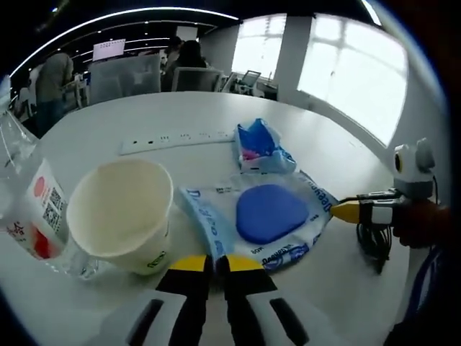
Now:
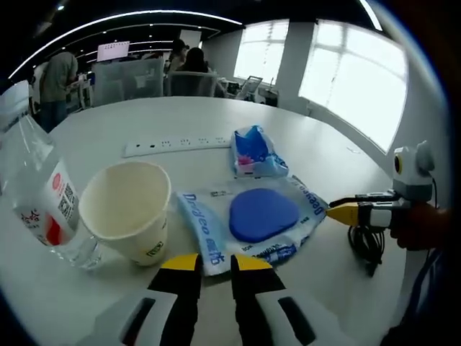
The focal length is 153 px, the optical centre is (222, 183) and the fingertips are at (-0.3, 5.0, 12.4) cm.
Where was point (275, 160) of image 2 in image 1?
[282, 154]
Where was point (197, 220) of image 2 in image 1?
[205, 219]
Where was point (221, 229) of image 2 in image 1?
[228, 230]
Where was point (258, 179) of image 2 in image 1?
[265, 175]
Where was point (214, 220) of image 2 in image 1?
[220, 220]
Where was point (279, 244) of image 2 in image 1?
[291, 244]
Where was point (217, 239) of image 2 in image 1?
[224, 241]
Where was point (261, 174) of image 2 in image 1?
[267, 170]
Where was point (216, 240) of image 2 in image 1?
[223, 242]
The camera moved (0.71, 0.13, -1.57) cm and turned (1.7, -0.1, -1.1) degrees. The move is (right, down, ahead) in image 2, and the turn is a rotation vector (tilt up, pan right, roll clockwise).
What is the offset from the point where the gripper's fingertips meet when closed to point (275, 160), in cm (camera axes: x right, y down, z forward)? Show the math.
Match in image 1: (282, 154)
Lens distortion: small
Corrected for the turn = (282, 154) rotated by (-1.7, 0.1, 1.1) degrees = (283, 160)
Parallax in x = 283 - 275 = 8 px, too small to triangulate
Estimated depth ~ 25.3 cm
Right of the camera ~ 9.1 cm
Down from the camera ~ -4.0 cm
Offset = (right, down, depth) - fingertips = (9.1, -4.0, 25.3) - (-0.3, 5.0, 12.4) = (9.4, -9.0, 12.9) cm
Between the fingers? no
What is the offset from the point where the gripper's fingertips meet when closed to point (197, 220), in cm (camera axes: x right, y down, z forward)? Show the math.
Match in image 1: (205, 219)
Lens distortion: small
Corrected for the turn = (205, 219) rotated by (-1.7, 0.1, 1.1) degrees = (204, 223)
Parallax in x = 204 - 197 = 7 px, too small to triangulate
Estimated depth ~ 15.7 cm
Right of the camera = (x - centre x) * depth / focal length = (197 - 222) * 15.7 / 153 = -2.6 cm
Down from the camera = (y - centre y) * depth / focal length = (220 - 183) * 15.7 / 153 = 3.8 cm
Offset = (right, down, depth) - fingertips = (-2.6, 3.8, 15.7) - (-0.3, 5.0, 12.4) = (-2.3, -1.2, 3.3) cm
Between the fingers? no
